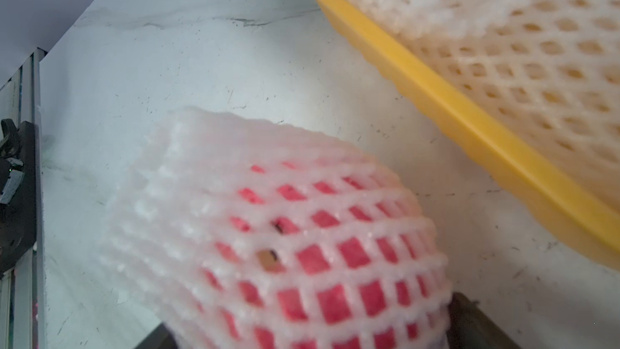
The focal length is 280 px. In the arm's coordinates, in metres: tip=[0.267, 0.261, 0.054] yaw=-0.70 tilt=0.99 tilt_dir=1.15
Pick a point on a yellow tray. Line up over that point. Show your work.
Yellow tray: at (584, 223)
Where the gripper would land: (356, 308)
Error right in the picture: about 0.069 m
Error up in the picture: about 0.016 m
Picture right, in the arm's axes = (cos(yaw), sin(yaw)) = (cos(-0.70), sin(-0.70)) = (0.765, -0.644)
Picture up, in the arm's axes = (-sin(yaw), cos(yaw)) = (0.644, 0.765)
Move = error right * picture right + error up * picture up = 0.069 * (0.765, -0.644) + 0.016 * (0.644, 0.765) = (0.063, -0.032) m
Target = tip + move = (0.267, 0.261) + (0.063, -0.032) = (0.330, 0.229) m
Distance to move = sqrt(0.063^2 + (-0.032)^2) = 0.071 m
Lined up to begin with (within 0.02 m)? 0.071 >= 0.02, so no
